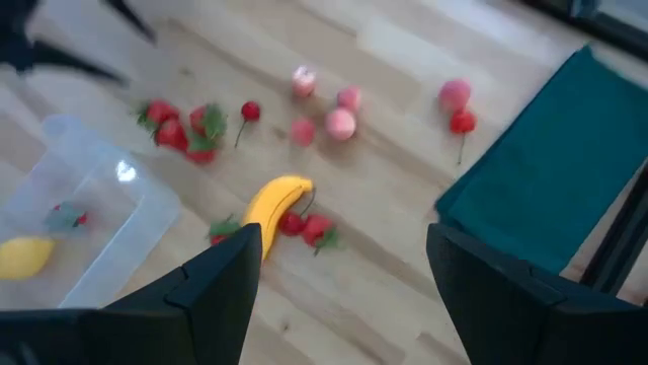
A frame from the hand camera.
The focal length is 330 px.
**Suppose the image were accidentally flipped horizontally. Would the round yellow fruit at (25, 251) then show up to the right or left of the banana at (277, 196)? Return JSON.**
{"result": "right"}

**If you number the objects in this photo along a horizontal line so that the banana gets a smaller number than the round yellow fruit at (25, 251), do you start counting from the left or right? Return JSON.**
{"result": "right"}

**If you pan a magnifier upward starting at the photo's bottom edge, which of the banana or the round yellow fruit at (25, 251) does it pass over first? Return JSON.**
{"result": "the round yellow fruit"}

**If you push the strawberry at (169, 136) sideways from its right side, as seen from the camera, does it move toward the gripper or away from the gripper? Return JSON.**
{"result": "away from the gripper"}

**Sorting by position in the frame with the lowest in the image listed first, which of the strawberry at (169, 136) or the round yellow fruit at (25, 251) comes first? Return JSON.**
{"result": "the round yellow fruit"}

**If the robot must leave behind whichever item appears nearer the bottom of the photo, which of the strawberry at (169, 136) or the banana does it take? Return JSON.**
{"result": "the strawberry"}

